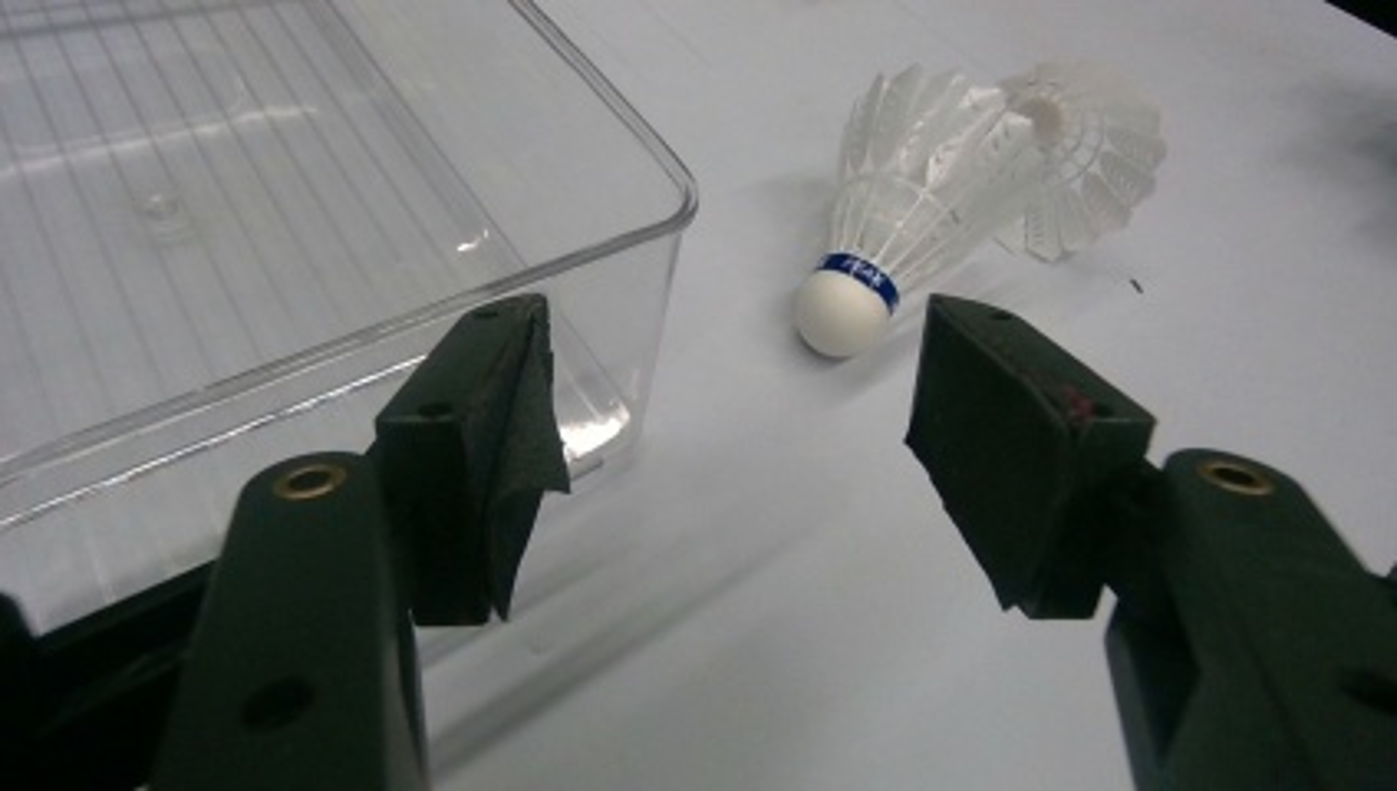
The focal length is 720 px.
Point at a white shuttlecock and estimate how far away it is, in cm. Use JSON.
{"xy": [937, 156], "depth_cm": 19.3}
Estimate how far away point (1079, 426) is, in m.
0.076
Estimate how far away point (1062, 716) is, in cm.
16.1
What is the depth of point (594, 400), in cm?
15.0
